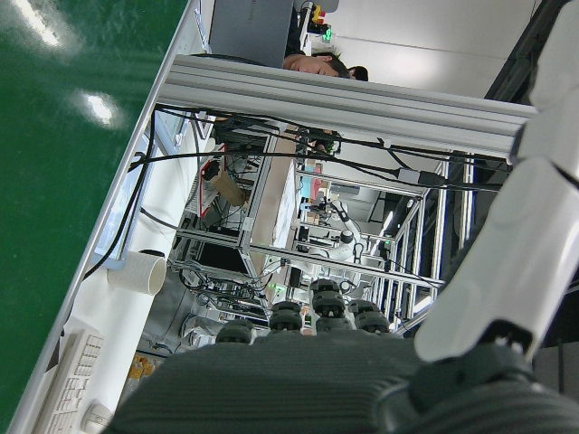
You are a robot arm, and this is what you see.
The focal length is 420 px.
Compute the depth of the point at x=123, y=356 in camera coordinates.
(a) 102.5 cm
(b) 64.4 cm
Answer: a
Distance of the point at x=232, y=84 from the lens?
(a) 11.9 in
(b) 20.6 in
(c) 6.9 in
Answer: b
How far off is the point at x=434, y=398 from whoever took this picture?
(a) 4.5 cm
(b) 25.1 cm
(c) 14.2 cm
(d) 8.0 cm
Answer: d
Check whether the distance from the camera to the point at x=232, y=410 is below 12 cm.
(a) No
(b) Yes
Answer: b
